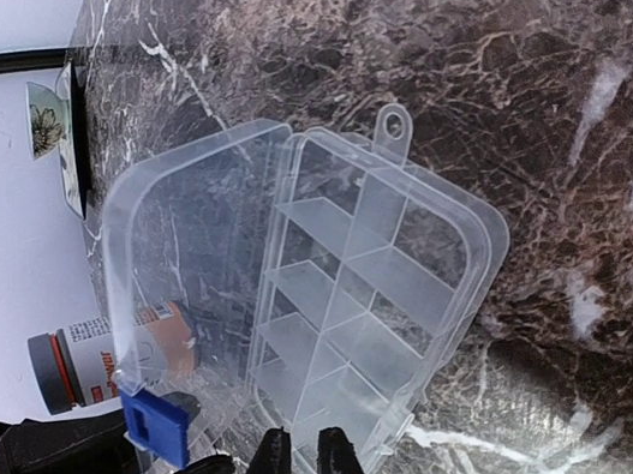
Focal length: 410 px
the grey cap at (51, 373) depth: 0.19 metres
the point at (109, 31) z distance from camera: 0.32 metres
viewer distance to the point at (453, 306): 0.10 metres
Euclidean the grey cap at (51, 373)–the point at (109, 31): 0.30 metres
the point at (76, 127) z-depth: 0.44 metres
